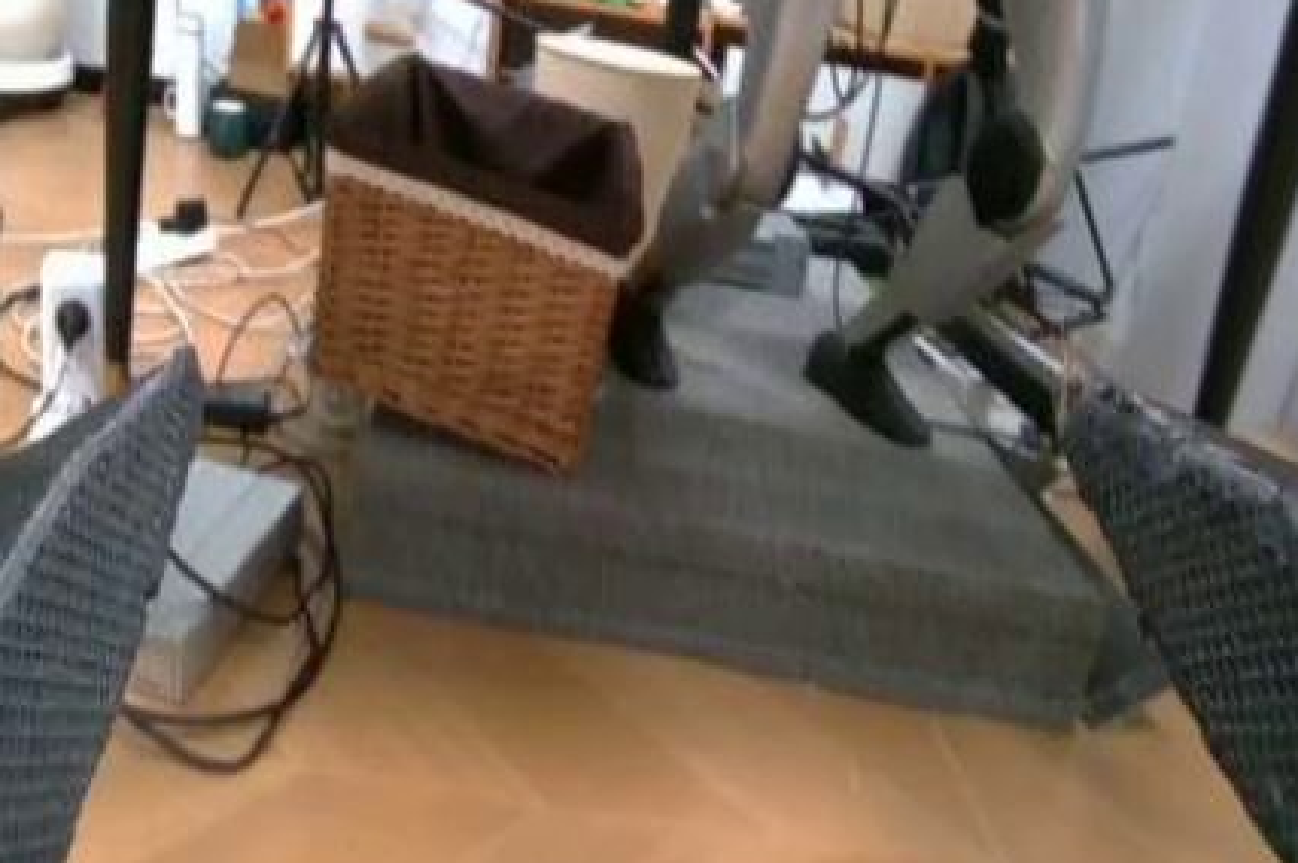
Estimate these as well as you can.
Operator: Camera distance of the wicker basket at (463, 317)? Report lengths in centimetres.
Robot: Depth: 99.2 centimetres.
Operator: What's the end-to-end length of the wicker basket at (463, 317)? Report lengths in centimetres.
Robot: Looks like 28.9 centimetres.
